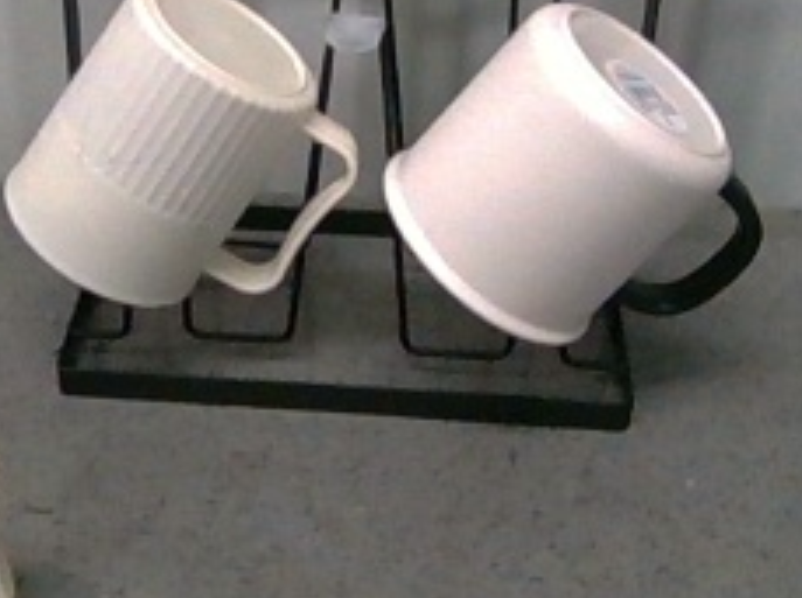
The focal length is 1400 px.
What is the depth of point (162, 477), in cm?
51.8
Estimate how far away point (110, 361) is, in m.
0.575
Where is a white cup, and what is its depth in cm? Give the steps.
Location: (173, 124)
Endpoints: (98, 294), (279, 32)
Size in the image = √((279 - 98)² + (294 - 32)²) = 318 px
True size ≈ 11.6 cm
Depth = focal length × true size / size in the image = 1400 × 11.6 / 318 = 51.1 cm
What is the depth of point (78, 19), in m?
0.572
